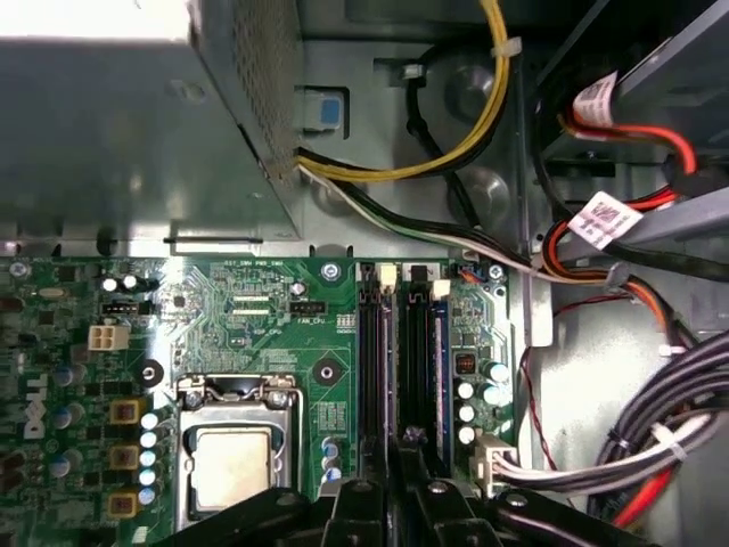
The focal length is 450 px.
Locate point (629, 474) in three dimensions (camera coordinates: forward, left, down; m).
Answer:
(0.142, -0.085, 0.062)

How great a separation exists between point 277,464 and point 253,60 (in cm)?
15.1

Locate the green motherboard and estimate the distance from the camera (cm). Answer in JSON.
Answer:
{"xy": [261, 318], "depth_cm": 19.4}

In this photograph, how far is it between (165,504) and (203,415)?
0.133 feet

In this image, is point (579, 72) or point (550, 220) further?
point (550, 220)

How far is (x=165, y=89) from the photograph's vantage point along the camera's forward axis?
0.07 m

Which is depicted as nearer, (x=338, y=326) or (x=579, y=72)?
(x=579, y=72)

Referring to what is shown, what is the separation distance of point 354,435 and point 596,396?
0.385 ft

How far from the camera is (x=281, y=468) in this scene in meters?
0.18

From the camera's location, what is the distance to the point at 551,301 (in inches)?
8.40

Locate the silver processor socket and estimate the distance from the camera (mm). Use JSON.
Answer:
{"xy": [235, 455], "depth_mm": 183}

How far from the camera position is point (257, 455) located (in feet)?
0.60

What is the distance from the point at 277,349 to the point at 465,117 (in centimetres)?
14.0

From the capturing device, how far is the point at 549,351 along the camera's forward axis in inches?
8.37

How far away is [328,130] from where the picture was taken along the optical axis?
21.4cm

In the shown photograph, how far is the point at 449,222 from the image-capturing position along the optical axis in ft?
0.66

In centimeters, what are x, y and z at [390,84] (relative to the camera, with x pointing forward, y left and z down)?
(21.7, -1.3, -9.4)

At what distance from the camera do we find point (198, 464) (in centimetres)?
18.2

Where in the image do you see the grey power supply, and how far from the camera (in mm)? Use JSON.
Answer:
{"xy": [115, 125], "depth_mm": 83}

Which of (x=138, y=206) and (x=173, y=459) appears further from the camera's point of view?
(x=173, y=459)
